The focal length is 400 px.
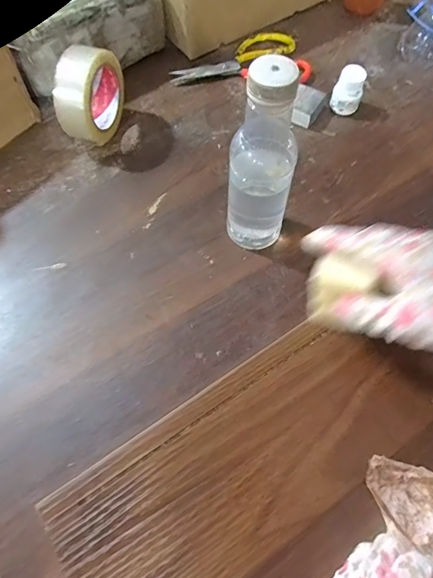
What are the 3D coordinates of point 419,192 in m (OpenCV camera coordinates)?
(0.261, -0.124, 0.521)

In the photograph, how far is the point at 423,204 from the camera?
1.684 ft

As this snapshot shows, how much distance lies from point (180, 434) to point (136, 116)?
44.4 cm

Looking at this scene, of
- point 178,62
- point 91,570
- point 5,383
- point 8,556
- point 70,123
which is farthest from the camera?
point 178,62

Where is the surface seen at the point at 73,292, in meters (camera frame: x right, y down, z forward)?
(-0.161, 0.004, 0.455)

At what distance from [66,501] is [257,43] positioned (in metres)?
0.67

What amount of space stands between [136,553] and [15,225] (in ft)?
1.26

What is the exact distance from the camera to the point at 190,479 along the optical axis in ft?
1.02

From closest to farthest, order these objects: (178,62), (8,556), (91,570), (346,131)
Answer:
(91,570)
(8,556)
(346,131)
(178,62)

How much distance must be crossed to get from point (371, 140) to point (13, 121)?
1.574ft

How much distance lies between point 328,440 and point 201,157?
0.38 metres

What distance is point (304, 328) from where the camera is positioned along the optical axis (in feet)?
1.23

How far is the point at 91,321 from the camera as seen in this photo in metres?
0.44

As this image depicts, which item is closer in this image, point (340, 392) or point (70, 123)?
point (340, 392)

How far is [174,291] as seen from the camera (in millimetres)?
456

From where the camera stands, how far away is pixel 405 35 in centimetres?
64.1

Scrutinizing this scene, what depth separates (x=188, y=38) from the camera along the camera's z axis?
1.947ft

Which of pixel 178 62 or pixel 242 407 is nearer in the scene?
pixel 242 407

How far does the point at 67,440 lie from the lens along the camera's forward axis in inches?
15.31

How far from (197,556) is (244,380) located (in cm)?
13.6

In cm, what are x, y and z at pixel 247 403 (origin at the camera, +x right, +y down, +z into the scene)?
(2.6, 9.8, 34.3)

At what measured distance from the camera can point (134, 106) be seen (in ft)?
1.91

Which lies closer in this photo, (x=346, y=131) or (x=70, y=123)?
(x=70, y=123)
